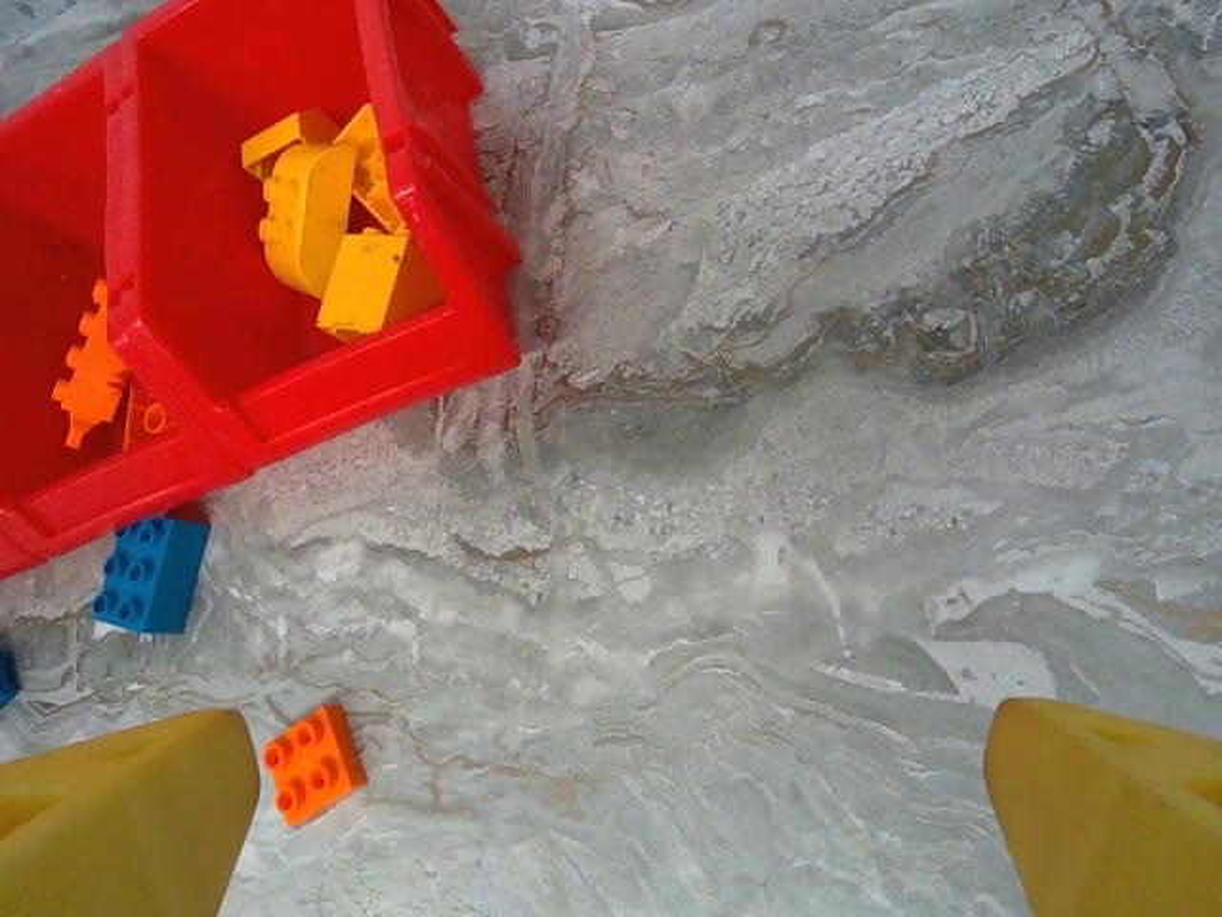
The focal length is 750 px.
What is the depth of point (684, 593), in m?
0.240
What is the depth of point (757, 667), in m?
0.227
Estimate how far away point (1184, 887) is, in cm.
6.3
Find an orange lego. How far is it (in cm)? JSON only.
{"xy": [312, 759], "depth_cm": 26.8}
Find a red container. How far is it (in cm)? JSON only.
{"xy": [214, 71], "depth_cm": 30.3}
